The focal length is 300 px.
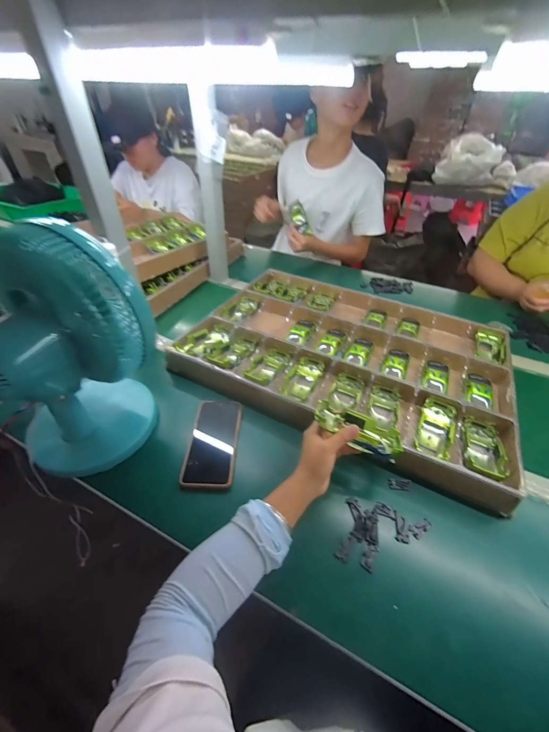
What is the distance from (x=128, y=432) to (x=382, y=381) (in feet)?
1.572

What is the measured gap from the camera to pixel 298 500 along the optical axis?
0.387 meters

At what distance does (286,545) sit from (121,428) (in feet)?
1.081

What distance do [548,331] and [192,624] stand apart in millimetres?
1033

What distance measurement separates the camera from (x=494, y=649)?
512 mm

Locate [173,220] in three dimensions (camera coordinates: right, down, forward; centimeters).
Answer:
(-37.6, -54.0, 110.6)

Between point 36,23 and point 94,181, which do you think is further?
point 94,181

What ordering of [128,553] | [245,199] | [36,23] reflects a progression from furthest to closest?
[245,199] → [128,553] → [36,23]

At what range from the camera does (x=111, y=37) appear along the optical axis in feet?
1.331

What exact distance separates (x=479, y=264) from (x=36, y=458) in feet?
4.098

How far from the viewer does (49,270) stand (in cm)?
34.4

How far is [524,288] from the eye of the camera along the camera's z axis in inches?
32.65

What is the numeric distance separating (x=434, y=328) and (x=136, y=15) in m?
0.780

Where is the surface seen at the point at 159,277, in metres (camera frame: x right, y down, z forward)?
(-0.335, -0.259, 0.866)

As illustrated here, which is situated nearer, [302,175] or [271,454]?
[271,454]

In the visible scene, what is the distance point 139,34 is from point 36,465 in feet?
2.072

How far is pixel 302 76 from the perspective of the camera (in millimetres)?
538

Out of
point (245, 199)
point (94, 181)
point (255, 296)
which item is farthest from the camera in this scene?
point (245, 199)

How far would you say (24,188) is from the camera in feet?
4.778

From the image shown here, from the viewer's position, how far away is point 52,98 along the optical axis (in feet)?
1.384

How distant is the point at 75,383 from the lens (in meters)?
0.445

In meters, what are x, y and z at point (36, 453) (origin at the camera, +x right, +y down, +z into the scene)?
(-0.363, 0.134, 0.454)

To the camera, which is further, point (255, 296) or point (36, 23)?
point (255, 296)
